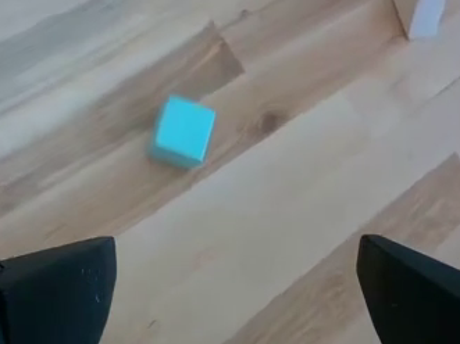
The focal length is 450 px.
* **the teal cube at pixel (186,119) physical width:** 1.2 in
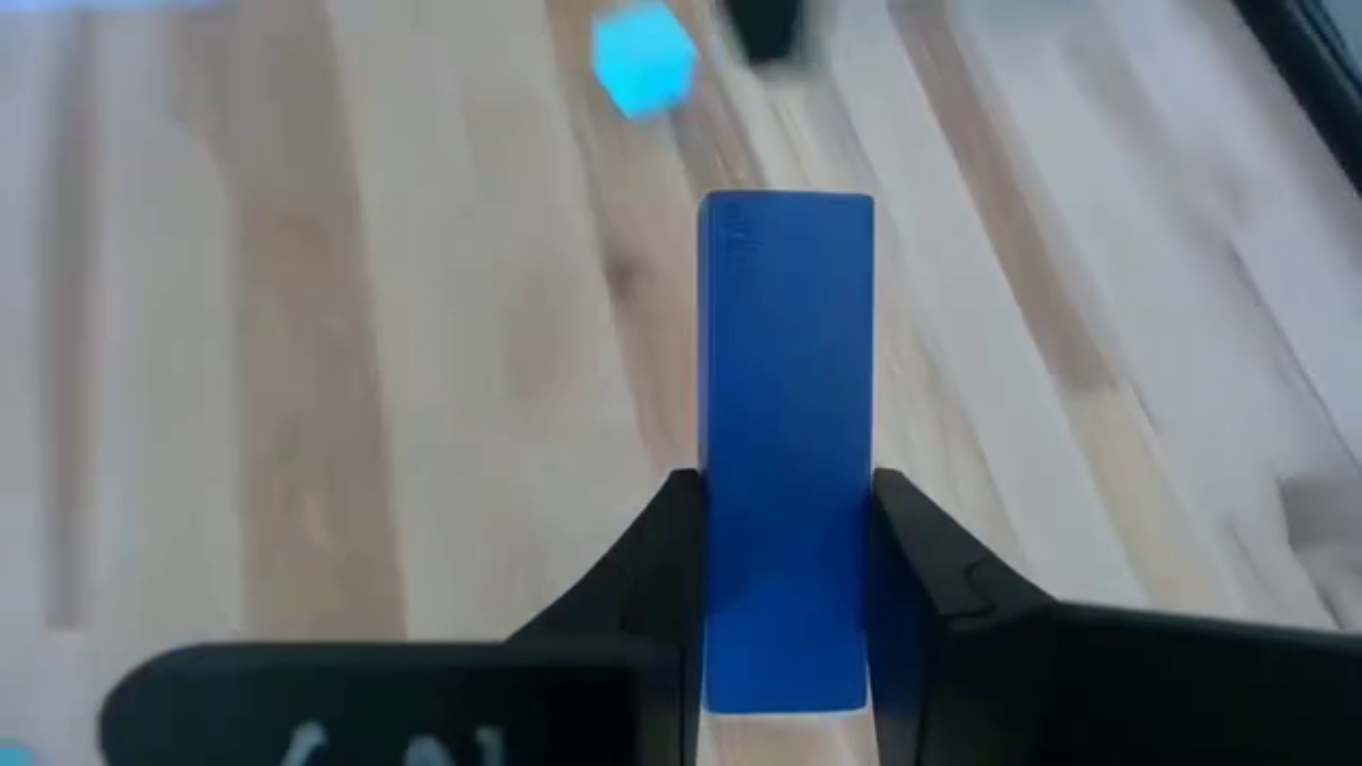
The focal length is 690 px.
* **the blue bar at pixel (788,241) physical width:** 0.9 in
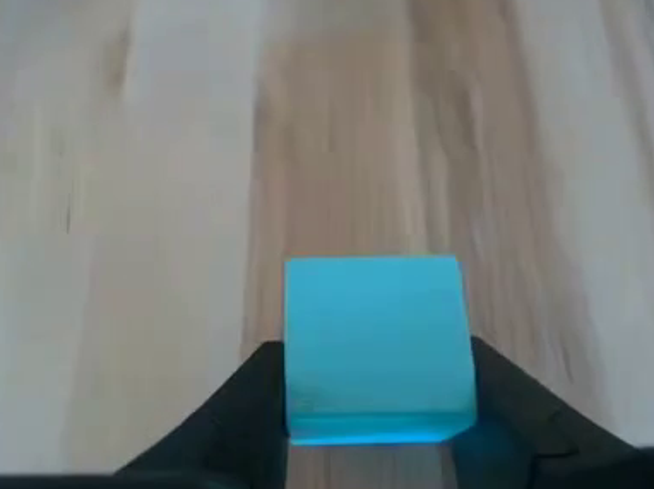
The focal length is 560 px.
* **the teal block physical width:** 1.2 in
